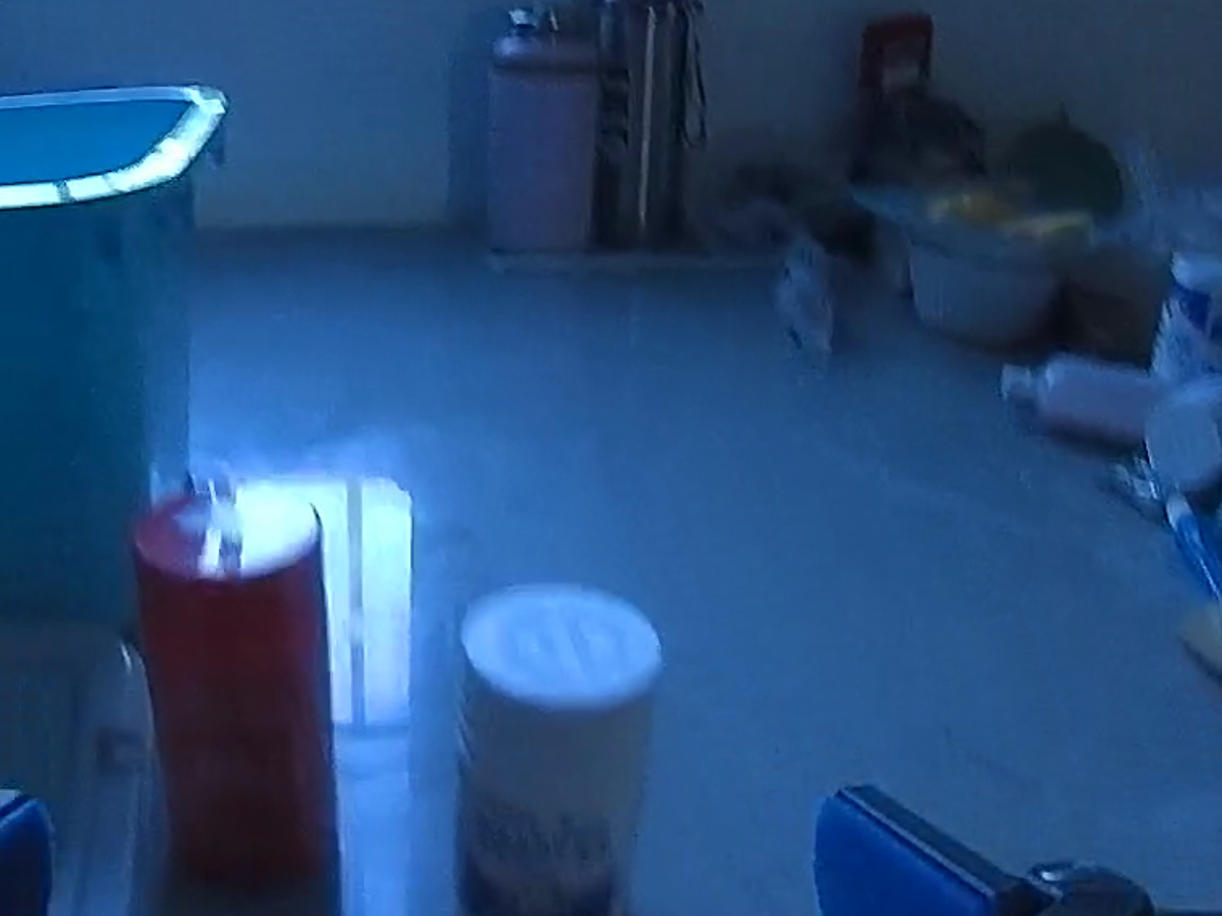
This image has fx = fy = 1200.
Prompt: If the hand sits mid-frame, which side of it, left or right, has less room to spare because of the red canister?
Response: Left.

Prompt: Which of the red canister or the white bottle seen at 556,771 would a right-to-left scan of the image pass over first?
Response: The white bottle.

